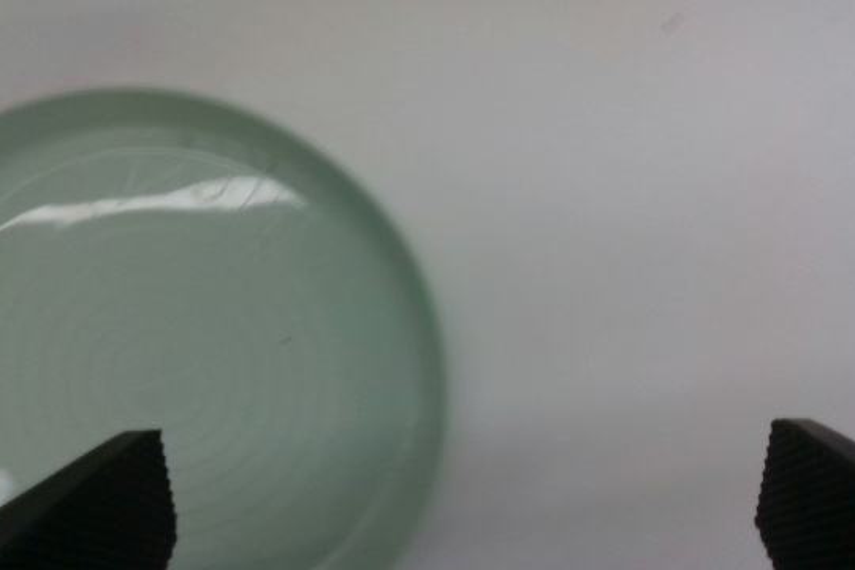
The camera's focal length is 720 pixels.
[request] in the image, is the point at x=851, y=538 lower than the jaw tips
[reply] Yes.
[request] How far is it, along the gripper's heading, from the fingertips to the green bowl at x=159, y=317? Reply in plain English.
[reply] The green bowl at x=159, y=317 lies ahead of the gripper tips, along the gripper axis, by 102 mm.
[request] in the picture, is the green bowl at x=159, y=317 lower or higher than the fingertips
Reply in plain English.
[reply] The green bowl at x=159, y=317 is higher in the picture.
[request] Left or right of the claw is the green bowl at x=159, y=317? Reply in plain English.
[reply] To line up with the green bowl at x=159, y=317, the gripper must shift left.
